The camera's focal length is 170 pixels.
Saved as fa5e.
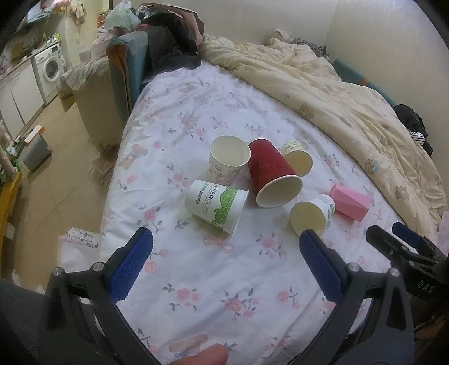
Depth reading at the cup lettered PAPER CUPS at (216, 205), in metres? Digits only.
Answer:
0.233
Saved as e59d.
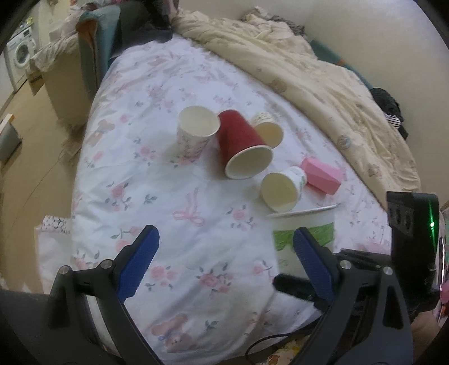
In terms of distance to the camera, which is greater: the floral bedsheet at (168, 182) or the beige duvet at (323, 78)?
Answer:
beige duvet
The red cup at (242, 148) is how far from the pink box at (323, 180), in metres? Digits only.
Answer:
0.211
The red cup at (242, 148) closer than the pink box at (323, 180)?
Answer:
yes
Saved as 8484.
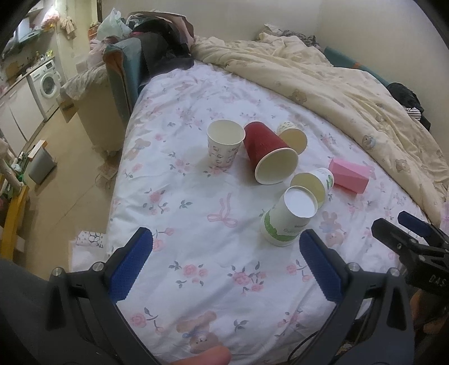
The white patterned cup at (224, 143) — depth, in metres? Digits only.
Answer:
0.283
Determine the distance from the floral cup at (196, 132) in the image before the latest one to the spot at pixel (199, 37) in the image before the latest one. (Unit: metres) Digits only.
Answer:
0.670
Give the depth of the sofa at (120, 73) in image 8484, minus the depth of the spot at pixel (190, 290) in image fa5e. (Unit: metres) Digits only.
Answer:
0.165
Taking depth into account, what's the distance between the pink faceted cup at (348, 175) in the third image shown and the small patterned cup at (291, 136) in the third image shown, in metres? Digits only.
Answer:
0.154
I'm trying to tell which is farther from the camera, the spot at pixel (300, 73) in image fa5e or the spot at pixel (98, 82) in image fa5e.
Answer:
spot at pixel (300, 73) in image fa5e
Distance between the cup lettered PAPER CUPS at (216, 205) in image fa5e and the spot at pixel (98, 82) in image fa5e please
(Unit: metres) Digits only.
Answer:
0.692
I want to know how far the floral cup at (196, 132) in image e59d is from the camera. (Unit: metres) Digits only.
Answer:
0.252
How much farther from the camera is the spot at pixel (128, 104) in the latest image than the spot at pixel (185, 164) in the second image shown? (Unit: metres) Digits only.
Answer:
0.158
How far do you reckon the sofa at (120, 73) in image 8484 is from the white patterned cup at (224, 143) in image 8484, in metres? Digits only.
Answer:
0.402
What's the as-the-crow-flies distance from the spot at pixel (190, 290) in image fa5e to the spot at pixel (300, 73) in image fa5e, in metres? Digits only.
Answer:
0.951
